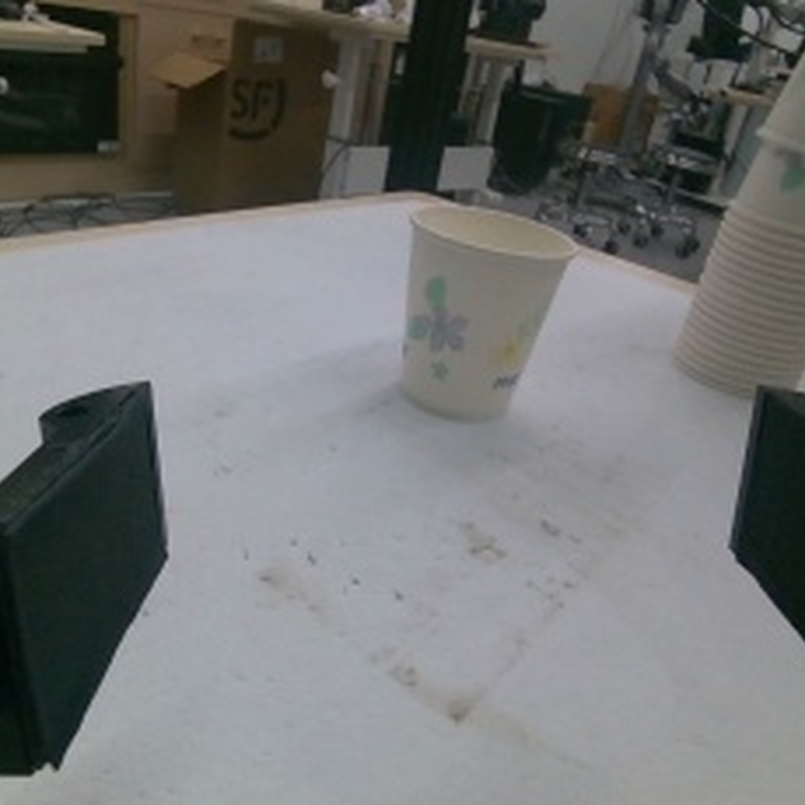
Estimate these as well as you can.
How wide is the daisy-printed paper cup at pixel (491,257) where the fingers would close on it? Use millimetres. approx. 60 mm
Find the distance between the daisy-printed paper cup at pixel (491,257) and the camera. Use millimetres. approx. 300 mm
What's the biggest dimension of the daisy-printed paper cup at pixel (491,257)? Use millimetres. approx. 97 mm
